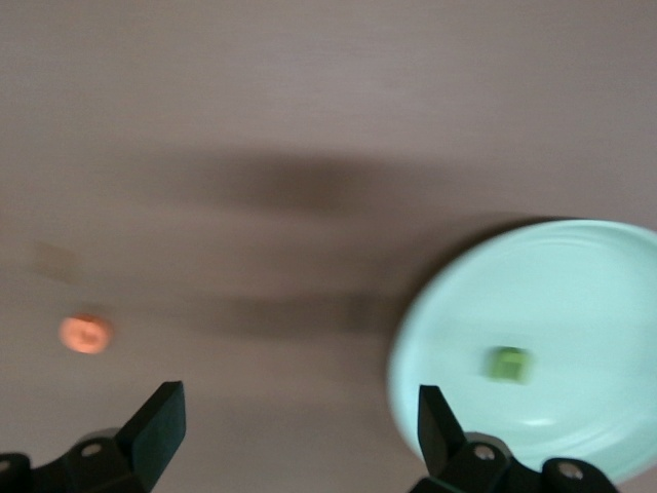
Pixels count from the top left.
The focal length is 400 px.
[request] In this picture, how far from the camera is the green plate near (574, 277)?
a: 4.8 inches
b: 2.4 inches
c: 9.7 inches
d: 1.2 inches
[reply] c
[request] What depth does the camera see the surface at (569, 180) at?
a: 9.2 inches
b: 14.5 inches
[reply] a
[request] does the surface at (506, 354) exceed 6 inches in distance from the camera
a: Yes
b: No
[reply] a
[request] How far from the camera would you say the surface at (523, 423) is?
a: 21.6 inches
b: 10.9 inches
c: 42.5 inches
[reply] b
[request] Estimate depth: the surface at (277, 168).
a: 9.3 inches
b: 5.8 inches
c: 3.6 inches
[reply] a
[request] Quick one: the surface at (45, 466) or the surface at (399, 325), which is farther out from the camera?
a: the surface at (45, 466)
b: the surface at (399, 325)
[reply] b
